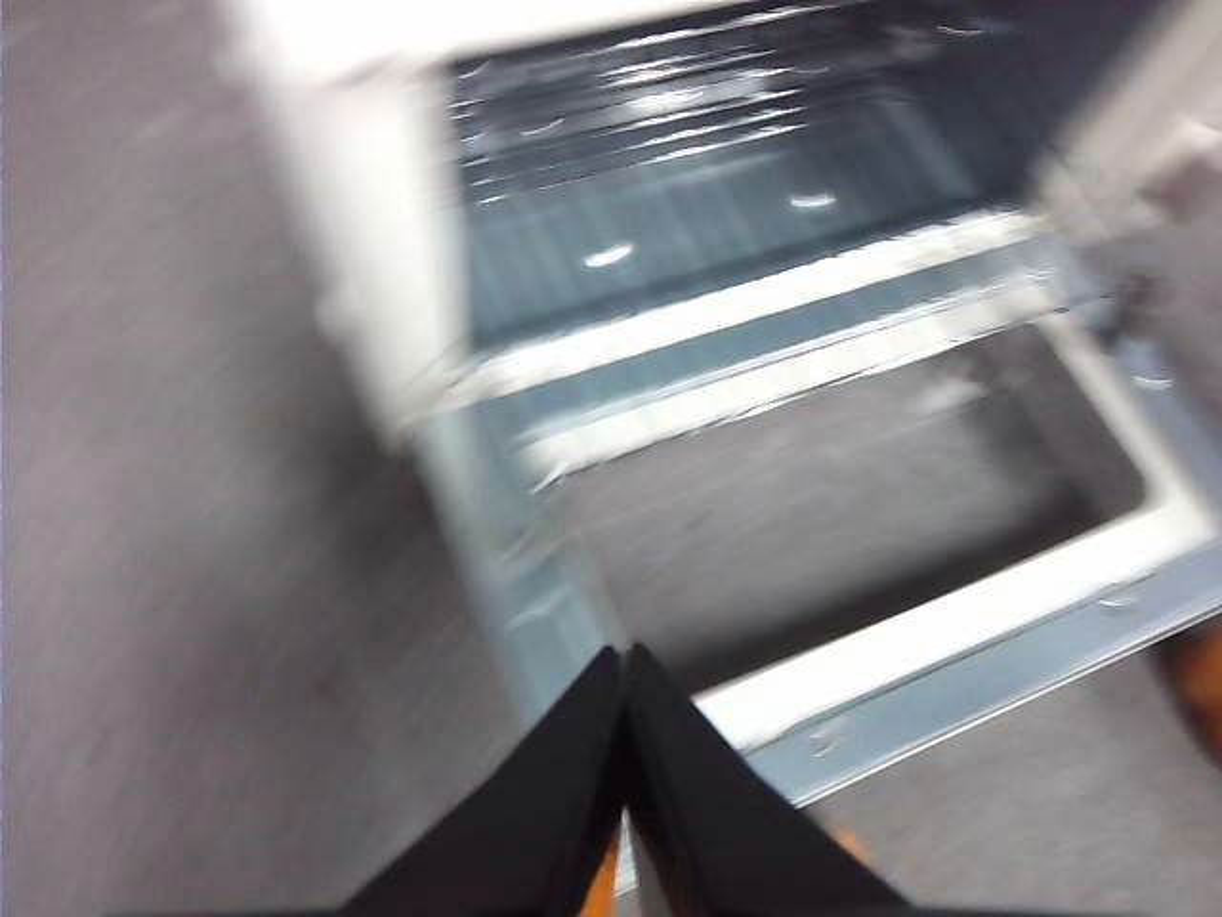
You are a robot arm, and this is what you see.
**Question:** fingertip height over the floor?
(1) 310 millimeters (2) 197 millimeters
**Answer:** 2

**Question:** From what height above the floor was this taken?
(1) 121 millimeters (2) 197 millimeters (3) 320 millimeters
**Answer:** 3

